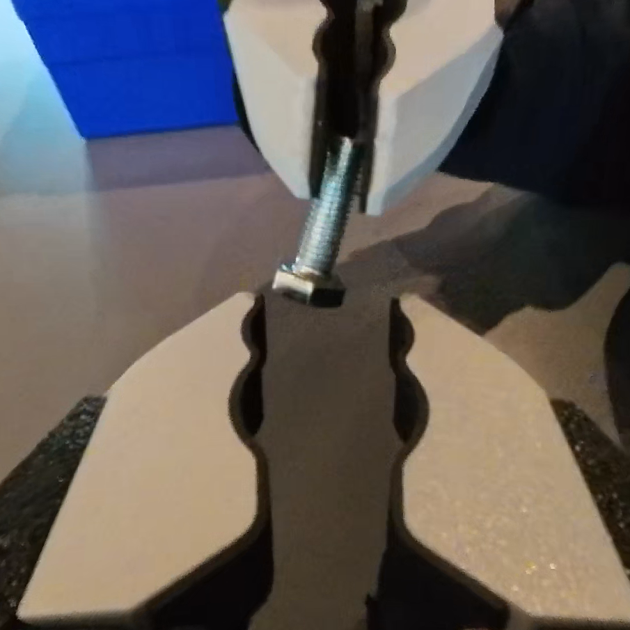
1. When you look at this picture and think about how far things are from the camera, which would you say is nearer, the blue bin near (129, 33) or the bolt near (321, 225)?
bolt
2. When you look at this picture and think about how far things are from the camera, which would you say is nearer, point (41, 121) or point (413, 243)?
point (413, 243)
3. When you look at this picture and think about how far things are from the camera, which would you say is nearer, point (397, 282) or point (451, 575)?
point (451, 575)
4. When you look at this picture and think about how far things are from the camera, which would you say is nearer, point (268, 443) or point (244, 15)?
point (244, 15)
